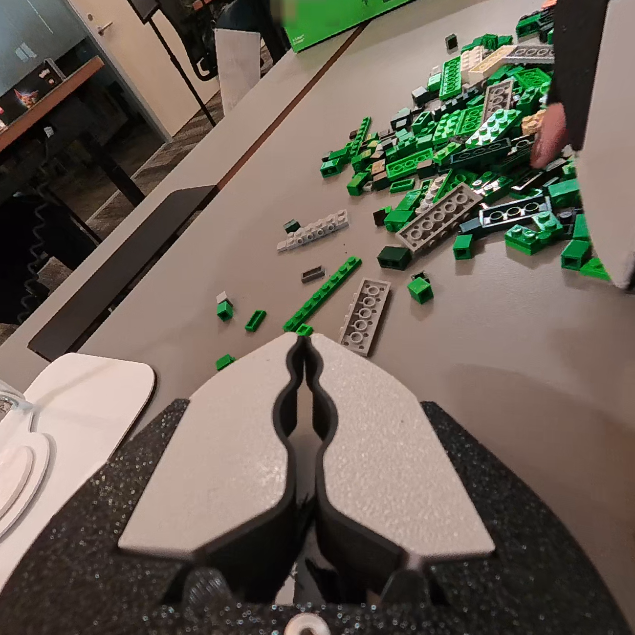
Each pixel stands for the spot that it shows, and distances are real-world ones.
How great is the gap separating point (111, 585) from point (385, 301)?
0.185m

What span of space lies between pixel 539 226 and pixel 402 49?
360mm

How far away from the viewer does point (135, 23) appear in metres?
3.726

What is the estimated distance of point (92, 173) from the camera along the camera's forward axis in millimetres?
3816

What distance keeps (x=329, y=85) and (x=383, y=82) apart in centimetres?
9.6

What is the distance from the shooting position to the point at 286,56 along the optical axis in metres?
0.699

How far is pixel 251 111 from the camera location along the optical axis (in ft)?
1.944

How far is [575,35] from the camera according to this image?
0.465 ft

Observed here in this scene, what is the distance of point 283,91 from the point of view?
577 millimetres

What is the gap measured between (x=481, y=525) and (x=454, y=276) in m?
0.160

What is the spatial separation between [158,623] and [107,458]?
21.6 centimetres

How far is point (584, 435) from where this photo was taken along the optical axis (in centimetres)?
13.3

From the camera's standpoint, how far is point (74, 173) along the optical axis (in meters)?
3.707

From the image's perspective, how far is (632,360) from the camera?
144 mm

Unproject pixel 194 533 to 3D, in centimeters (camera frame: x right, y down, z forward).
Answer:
(-2.1, 3.7, 6.1)

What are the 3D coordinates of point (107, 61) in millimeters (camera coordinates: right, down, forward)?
(-1795, -2123, 3585)

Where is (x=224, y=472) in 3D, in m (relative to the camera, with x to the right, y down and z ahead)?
(-0.018, 0.031, 0.073)
